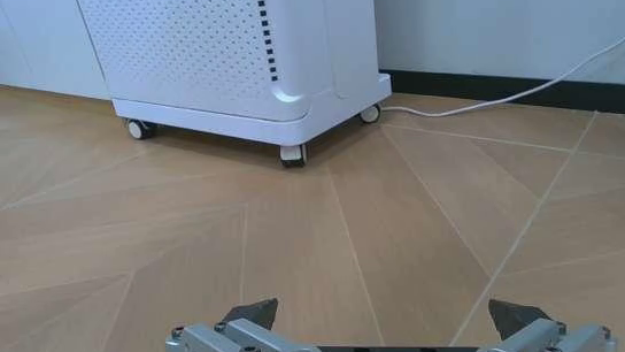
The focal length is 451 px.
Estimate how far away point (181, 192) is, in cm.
78.1
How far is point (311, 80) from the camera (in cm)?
75.0
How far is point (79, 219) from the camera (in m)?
0.721
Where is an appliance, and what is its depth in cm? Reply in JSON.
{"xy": [231, 18], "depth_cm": 70.6}
